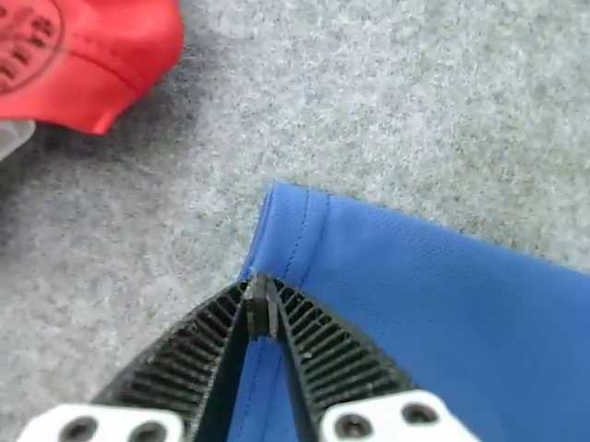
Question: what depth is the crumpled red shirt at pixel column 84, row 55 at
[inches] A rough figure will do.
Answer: 4 in

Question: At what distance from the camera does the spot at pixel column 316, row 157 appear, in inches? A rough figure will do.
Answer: 6 in

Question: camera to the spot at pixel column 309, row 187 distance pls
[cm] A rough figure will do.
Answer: 15 cm

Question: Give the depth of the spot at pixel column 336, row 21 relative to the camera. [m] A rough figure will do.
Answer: 0.16 m

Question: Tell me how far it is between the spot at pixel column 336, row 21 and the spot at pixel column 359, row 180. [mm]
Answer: 61 mm

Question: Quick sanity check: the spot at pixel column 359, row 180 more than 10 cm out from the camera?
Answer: Yes

